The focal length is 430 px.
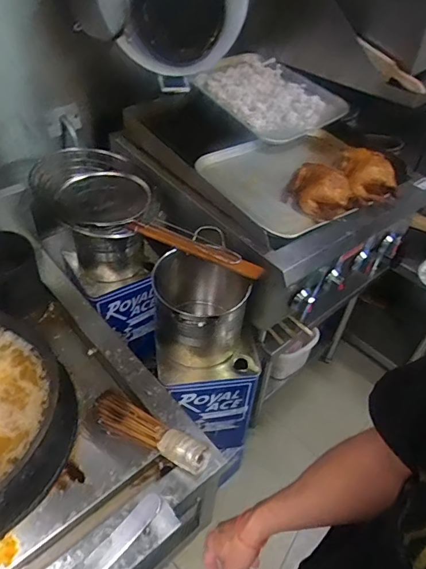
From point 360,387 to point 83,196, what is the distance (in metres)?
1.37

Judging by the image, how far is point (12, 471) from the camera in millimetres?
684

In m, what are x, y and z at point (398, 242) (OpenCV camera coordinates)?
(0.559, -0.127, 1.308)

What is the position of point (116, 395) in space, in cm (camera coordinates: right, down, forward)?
(-18.9, 21.8, 85.0)

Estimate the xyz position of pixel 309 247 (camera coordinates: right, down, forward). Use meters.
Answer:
(0.223, -0.085, 0.996)

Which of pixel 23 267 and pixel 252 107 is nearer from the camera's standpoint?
pixel 23 267

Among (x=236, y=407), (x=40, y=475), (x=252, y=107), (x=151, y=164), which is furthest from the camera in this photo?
(x=252, y=107)

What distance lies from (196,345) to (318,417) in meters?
1.03

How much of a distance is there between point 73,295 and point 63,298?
2.5 centimetres

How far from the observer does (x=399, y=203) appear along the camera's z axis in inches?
47.49

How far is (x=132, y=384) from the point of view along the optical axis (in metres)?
0.88

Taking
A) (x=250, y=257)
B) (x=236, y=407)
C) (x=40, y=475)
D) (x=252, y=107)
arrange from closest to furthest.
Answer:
(x=40, y=475), (x=250, y=257), (x=236, y=407), (x=252, y=107)

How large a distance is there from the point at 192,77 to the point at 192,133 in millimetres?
221

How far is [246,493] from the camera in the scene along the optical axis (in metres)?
1.59

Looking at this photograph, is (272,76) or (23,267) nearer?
(23,267)

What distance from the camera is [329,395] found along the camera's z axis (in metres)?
1.84

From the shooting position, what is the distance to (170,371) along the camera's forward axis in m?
1.02

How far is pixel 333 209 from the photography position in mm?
1061

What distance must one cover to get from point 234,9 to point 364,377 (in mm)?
1472

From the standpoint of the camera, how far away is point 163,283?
1.11 metres

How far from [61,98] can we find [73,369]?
1.02 meters

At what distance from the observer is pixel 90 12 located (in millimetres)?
1095

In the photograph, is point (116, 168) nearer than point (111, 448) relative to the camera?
No
